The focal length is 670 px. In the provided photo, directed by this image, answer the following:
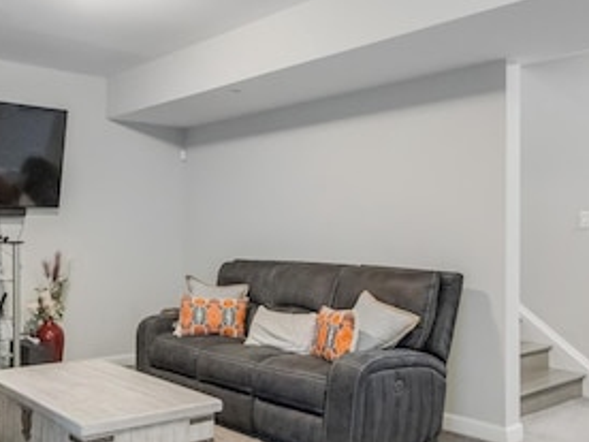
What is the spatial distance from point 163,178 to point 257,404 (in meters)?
2.96

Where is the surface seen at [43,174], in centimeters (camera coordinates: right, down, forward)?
(-198, -37, 515)

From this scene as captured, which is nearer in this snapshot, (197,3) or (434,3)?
(434,3)

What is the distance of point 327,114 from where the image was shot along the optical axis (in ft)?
16.2

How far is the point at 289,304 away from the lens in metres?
4.57

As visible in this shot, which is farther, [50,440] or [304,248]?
[304,248]

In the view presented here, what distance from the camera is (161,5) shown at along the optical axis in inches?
153

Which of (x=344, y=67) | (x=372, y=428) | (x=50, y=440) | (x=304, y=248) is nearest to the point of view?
(x=50, y=440)

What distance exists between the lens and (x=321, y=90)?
4661 millimetres

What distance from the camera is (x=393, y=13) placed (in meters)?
3.39

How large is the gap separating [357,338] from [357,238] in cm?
111

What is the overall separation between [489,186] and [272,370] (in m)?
1.64

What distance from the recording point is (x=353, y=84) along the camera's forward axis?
448cm

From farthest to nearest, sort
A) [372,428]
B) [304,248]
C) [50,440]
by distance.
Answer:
[304,248] > [372,428] > [50,440]

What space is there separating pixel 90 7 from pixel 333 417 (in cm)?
273

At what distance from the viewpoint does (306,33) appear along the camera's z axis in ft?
12.7

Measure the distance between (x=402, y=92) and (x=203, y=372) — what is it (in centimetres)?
222

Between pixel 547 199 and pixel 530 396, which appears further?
pixel 547 199

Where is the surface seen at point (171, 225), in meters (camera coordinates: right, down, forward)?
(-1.16, 0.04, 6.20)

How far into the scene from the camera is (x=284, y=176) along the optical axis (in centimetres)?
526

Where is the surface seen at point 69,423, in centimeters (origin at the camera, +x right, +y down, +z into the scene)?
(-92, 83, 264)

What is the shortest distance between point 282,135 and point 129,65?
1355mm

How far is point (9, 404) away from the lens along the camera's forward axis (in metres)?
3.21
